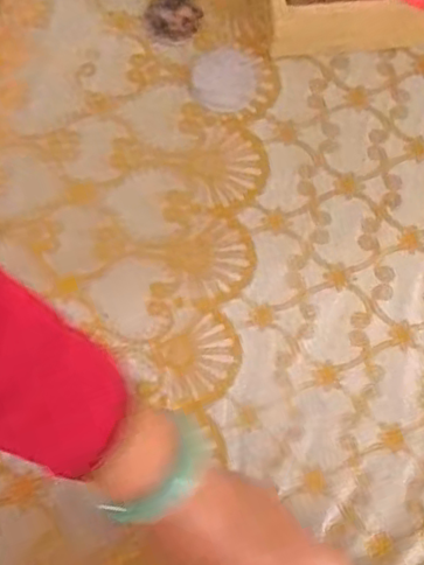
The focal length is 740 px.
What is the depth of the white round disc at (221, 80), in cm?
55.4
